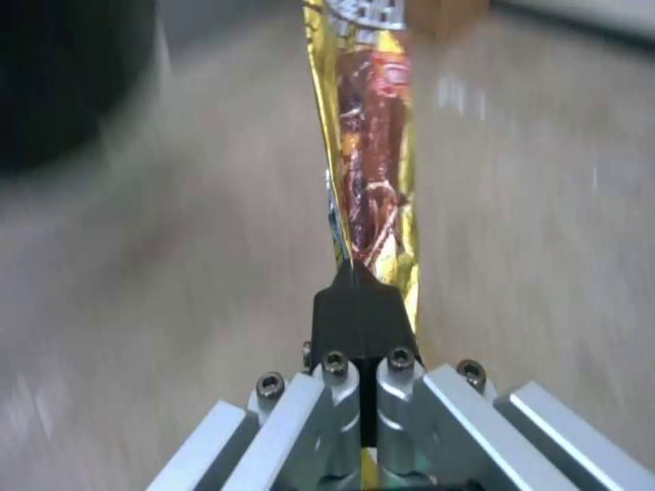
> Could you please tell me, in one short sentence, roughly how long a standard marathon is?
A standard marathon is about 42.2 kilometres long.
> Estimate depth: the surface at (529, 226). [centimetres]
49.6 centimetres.
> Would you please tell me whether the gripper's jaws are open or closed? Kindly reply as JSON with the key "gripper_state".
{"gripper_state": "closed"}
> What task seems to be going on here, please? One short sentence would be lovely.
The gripper seems to be picking up or carrying a shiny food wrapper.
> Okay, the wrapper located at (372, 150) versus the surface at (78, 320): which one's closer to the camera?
The wrapper located at (372, 150).
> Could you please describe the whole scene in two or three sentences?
A gripper with silver metal links and black tips is seen from above, holding a shiny gold and reddish-brown wrapper. Below it is a blurry, greyish-beige surface. A large dark object sits in the upper left corner, and part of a brown object shows at the top.
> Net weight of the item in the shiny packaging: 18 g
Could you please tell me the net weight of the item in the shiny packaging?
18 g
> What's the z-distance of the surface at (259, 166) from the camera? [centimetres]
56.7 centimetres.
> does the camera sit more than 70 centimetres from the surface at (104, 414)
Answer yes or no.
No.
